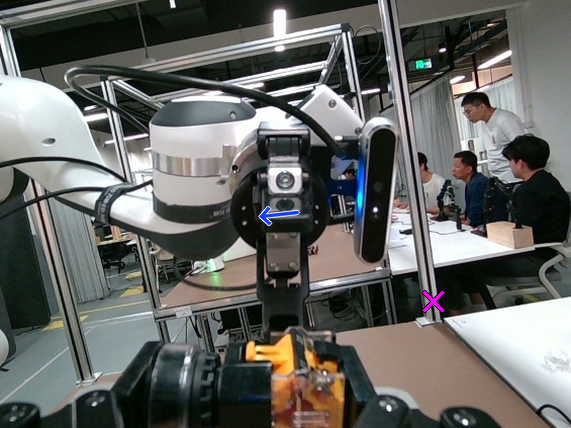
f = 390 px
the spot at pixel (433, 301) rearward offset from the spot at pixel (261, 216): 99.9 cm
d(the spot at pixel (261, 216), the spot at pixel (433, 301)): 114.4 cm
